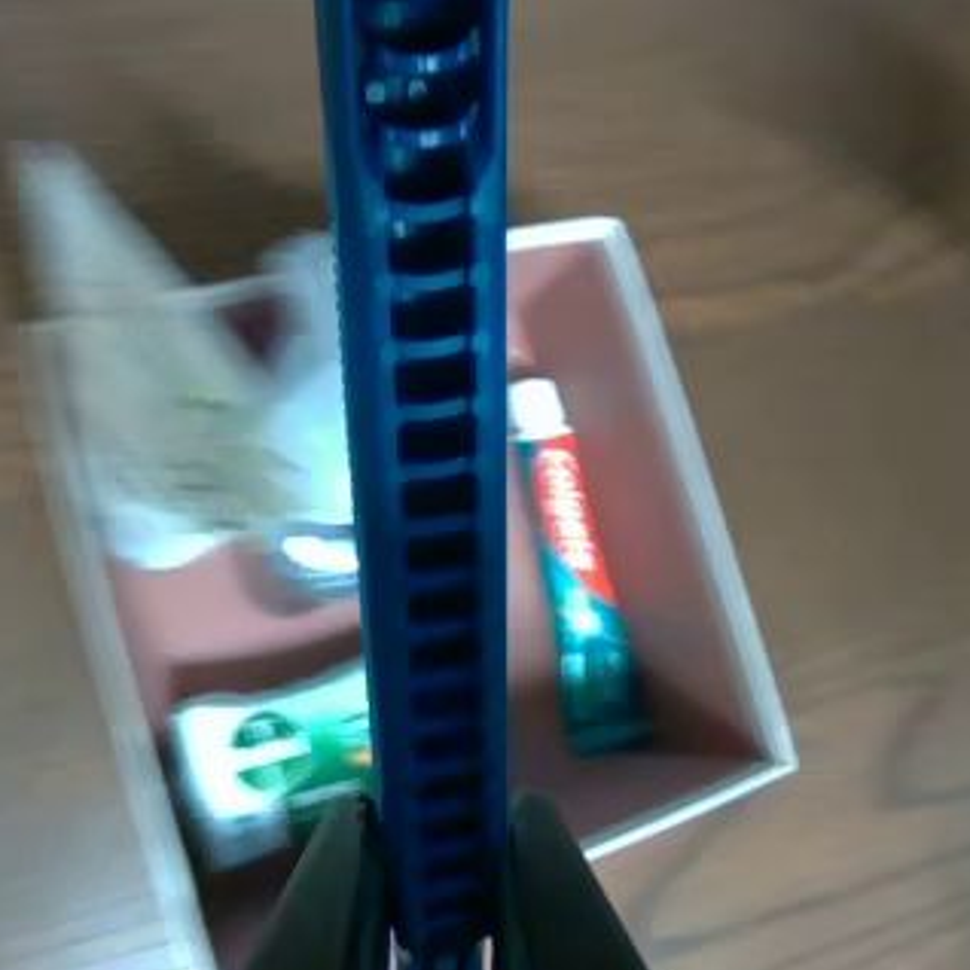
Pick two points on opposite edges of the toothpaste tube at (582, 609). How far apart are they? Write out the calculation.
Actual size: about 14.7 cm
Edge pixels: (536, 378), (610, 749)
Size in pixels = sqrt((610 - 536)^2 + (749 - 378)^2) = 378 px
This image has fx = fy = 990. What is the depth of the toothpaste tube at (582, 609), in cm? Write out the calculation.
Depth = focal length * actual size / size in pixels = 990 * 14.7 / 378 = 38.5 cm
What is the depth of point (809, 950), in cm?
40.2
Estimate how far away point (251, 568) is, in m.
0.367
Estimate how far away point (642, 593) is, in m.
0.369
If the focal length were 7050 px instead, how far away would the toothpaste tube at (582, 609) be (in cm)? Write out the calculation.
Depth = focal length * actual size / size in pixels = 7050 * 14.7 / 378 = 274.2 cm
